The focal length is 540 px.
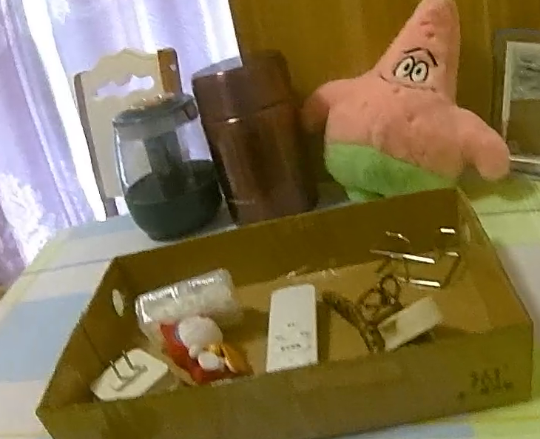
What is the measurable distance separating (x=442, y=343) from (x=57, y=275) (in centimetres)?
53.7

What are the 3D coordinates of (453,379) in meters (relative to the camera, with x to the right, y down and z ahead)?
(0.110, 0.095, 0.310)

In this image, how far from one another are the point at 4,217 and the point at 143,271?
1566 mm

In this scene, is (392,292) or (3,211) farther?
(3,211)

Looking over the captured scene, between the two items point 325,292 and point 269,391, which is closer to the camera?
point 269,391

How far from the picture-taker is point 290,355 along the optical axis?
0.40 meters

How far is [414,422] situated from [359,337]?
10.1cm

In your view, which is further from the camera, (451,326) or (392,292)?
(392,292)

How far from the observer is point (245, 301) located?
0.51 meters

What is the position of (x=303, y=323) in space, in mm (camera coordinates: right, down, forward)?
(26, 81, 426)

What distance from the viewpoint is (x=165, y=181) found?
667 mm

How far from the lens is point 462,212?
0.47 m

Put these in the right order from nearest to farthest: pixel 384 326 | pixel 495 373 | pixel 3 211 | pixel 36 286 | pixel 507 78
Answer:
pixel 495 373 < pixel 384 326 < pixel 507 78 < pixel 36 286 < pixel 3 211

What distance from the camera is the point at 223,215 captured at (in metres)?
0.70

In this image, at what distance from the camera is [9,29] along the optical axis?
5.064 feet

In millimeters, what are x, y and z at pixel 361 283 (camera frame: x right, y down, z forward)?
(81, 57, 487)

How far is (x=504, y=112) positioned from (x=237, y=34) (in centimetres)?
33.0

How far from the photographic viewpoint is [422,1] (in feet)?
1.85

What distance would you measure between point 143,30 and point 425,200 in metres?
1.24

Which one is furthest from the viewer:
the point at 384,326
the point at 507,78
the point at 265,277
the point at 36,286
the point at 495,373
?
the point at 36,286

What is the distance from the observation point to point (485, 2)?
586mm

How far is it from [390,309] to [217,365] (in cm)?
14.7

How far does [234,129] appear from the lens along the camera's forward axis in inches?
23.76
